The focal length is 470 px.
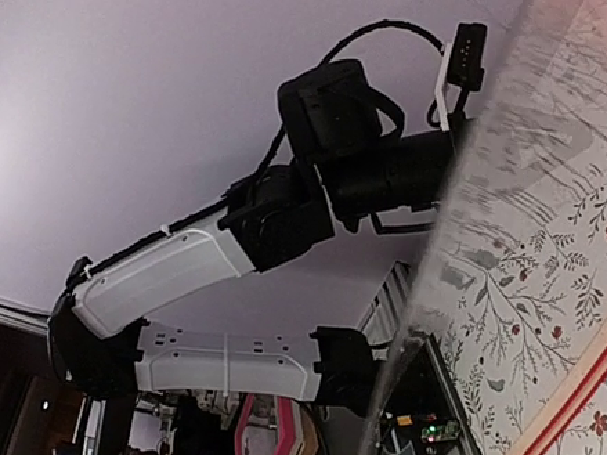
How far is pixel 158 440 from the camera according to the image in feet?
11.532

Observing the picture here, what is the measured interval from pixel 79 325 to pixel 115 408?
66.0cm

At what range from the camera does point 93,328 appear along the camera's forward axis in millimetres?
417

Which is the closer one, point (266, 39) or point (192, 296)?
point (266, 39)

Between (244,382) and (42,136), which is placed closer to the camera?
(244,382)

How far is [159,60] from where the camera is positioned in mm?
527

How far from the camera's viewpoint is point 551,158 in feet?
1.477

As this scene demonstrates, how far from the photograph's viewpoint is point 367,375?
48.7cm

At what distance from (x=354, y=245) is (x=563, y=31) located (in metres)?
0.420

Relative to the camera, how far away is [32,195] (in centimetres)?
59.9

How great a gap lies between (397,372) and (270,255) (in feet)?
0.831

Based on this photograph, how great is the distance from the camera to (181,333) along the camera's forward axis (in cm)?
48.7

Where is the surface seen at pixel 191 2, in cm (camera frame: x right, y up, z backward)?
(-13.2, 26.0, -49.4)

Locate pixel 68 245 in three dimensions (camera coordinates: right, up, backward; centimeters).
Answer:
(-35.2, -2.2, -64.7)

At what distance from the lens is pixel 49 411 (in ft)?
14.894

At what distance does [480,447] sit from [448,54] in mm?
372

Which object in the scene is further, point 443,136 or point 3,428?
point 3,428
